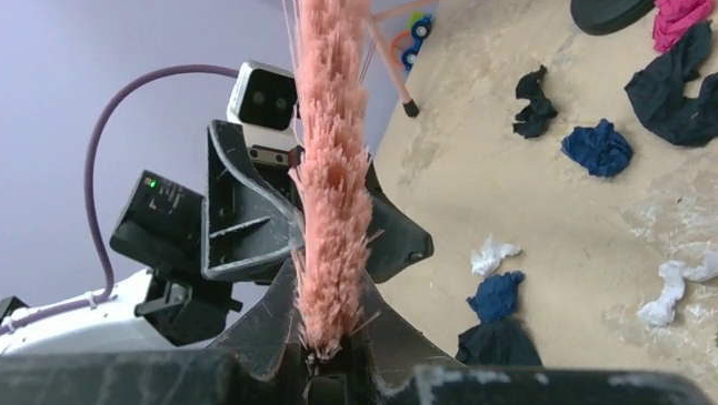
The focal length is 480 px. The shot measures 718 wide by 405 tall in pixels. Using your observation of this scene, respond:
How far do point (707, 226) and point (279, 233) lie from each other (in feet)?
0.941

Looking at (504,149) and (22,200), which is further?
(22,200)

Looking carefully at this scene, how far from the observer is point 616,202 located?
15.68 inches

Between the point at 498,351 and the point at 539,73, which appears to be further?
the point at 539,73

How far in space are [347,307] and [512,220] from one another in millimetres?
426

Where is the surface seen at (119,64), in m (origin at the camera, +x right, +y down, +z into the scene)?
(-0.364, -0.209, 0.713)

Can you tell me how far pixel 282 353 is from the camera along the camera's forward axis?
0.250 feet

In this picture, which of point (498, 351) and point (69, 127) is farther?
point (69, 127)

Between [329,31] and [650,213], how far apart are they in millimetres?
361

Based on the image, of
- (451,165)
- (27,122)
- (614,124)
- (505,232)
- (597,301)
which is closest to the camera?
(597,301)

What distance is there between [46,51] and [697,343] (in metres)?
0.823

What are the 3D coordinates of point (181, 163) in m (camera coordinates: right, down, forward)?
(-0.287, -0.063, 0.765)

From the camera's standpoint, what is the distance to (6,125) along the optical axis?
0.674 metres

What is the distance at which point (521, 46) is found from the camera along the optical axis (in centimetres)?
58.9

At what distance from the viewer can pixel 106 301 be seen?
432mm

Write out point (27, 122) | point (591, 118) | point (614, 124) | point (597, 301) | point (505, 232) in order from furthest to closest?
1. point (27, 122)
2. point (505, 232)
3. point (591, 118)
4. point (614, 124)
5. point (597, 301)

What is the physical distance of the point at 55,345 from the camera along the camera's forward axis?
1.418 ft

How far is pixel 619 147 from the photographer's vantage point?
15.65 inches

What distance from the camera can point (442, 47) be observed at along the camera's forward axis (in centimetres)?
76.6

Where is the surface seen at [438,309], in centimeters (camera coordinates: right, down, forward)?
(8.7, 11.8, 53.5)

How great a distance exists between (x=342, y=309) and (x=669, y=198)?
354 millimetres

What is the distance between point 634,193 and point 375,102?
54.8cm

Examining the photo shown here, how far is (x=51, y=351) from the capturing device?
1.430 ft
